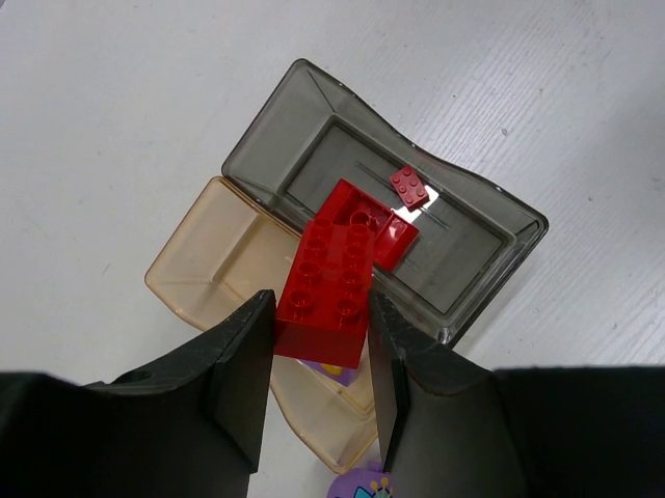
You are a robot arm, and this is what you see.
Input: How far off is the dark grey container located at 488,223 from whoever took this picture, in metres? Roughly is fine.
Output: 0.25m
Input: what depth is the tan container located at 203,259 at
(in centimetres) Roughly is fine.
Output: 27cm
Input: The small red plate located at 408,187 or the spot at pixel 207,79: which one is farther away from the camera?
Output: The spot at pixel 207,79
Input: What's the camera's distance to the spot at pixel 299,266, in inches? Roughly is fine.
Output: 6in
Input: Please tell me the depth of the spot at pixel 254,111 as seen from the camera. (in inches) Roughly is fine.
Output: 12in
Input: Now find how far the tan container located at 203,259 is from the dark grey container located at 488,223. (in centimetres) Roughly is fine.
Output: 19cm
